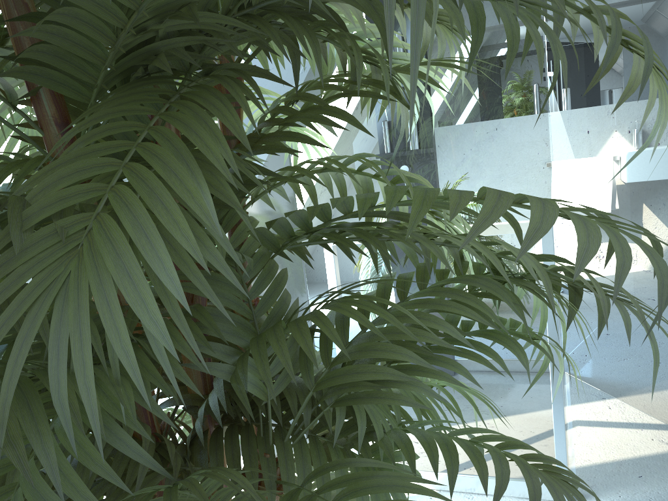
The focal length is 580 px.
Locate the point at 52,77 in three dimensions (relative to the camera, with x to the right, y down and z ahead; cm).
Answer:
(-21, -13, 43)

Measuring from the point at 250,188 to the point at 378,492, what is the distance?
313 mm

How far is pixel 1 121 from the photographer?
464 millimetres

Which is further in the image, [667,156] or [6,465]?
[667,156]

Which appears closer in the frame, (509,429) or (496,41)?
(496,41)

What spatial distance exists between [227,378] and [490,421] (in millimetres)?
1420

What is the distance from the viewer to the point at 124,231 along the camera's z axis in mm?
399

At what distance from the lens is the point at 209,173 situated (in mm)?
467

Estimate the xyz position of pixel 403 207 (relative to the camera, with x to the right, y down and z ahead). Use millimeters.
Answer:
(90, -55, 747)

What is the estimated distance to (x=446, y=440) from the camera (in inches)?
21.5

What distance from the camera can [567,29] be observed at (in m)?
2.27

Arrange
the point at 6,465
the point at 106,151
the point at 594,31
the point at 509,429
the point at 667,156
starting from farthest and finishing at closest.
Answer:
the point at 667,156 > the point at 509,429 > the point at 594,31 > the point at 6,465 > the point at 106,151

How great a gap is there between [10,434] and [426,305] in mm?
365

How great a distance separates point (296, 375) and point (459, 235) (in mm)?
251

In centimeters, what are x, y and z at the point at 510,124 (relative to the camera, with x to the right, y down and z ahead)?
(48, -34, 157)

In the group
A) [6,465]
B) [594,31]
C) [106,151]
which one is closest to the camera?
[106,151]

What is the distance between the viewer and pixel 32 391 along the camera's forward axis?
35 centimetres

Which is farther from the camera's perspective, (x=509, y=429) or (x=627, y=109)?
(x=627, y=109)

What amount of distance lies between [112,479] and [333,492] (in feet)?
1.32

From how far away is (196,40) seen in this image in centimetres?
47

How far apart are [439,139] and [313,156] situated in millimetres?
390

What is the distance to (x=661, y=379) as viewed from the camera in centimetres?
207

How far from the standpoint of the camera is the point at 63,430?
400 mm
